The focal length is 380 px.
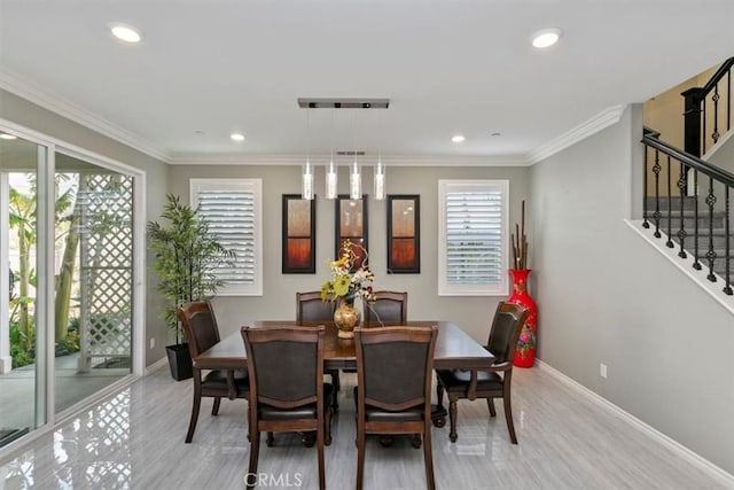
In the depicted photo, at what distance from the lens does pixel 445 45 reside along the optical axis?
7.23ft

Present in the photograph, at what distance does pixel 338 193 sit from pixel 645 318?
349 centimetres

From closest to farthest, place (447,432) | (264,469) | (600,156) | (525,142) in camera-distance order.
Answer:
(264,469), (447,432), (600,156), (525,142)

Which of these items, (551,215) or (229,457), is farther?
(551,215)

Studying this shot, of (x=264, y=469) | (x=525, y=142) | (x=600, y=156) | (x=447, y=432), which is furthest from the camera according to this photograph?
(x=525, y=142)

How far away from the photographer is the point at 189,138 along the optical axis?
4141 millimetres

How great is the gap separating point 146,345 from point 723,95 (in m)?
6.68

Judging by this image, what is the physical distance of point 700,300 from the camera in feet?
8.27

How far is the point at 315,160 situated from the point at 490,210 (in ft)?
7.80

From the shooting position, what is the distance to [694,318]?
8.41 feet

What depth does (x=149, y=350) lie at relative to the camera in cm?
441

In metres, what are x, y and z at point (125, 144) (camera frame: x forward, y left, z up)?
(4.01, 2.56, 1.07)

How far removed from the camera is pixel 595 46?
2219mm

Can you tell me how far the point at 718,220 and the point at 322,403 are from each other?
378 centimetres

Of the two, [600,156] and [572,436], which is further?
[600,156]

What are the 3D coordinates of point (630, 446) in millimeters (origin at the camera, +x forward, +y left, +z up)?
(2723, -1897, -1455)

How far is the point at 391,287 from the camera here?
16.4ft

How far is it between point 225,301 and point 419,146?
3.15m

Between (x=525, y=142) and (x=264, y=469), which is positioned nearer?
(x=264, y=469)

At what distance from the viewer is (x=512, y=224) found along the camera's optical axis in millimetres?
5012

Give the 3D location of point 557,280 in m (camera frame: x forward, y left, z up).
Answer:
(4.24, -2.14, -0.40)

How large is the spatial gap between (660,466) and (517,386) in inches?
59.1

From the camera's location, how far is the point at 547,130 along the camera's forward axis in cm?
385
